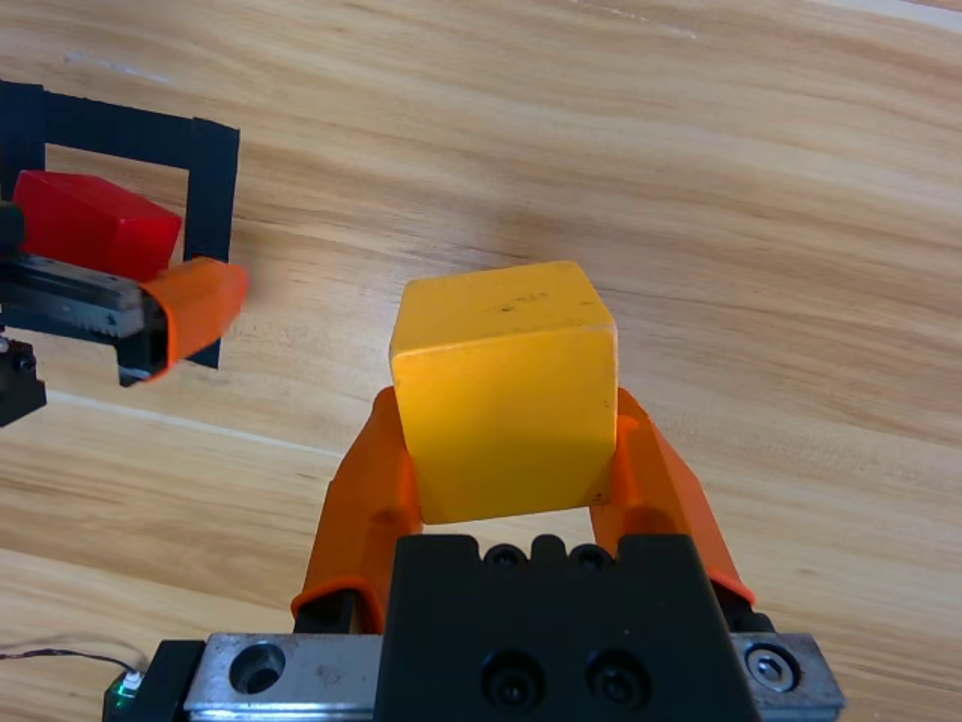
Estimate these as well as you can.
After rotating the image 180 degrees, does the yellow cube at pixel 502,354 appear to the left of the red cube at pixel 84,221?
Yes

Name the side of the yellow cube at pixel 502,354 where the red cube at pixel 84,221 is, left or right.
Left

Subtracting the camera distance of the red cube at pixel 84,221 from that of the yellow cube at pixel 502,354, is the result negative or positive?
Negative

